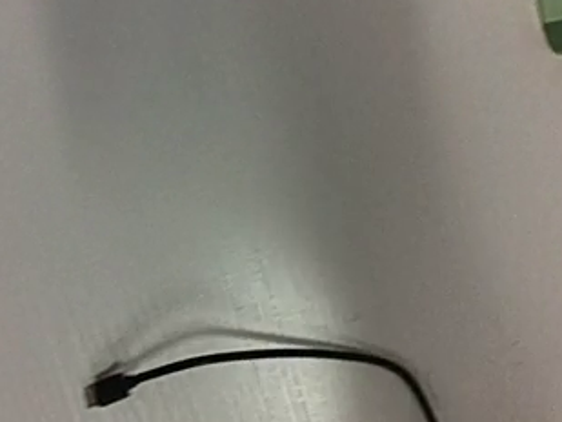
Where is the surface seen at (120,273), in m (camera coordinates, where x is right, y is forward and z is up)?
(-0.060, 0.231, -0.024)

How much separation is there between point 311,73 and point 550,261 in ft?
0.399

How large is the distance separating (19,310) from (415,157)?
16.5cm

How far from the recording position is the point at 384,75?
0.218 m

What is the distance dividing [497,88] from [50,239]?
17.8 cm

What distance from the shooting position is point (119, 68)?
0.213 metres

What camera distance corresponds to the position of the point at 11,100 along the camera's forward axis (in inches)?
8.44

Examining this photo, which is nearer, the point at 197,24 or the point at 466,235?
the point at 197,24

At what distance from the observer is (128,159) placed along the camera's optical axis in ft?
0.726

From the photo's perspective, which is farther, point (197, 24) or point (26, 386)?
point (26, 386)

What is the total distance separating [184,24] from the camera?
211 mm

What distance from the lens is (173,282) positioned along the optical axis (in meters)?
0.233

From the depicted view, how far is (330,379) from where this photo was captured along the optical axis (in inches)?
9.63

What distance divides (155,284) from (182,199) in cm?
3.5

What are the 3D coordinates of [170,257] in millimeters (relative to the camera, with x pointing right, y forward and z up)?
(-41, 230, -17)

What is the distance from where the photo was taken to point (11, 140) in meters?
0.218

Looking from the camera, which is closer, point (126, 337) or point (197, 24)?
point (197, 24)

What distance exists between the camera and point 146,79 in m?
0.215

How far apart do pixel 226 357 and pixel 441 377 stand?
0.289 ft

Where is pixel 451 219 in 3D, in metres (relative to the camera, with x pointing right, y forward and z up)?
(0.065, 0.231, -0.003)
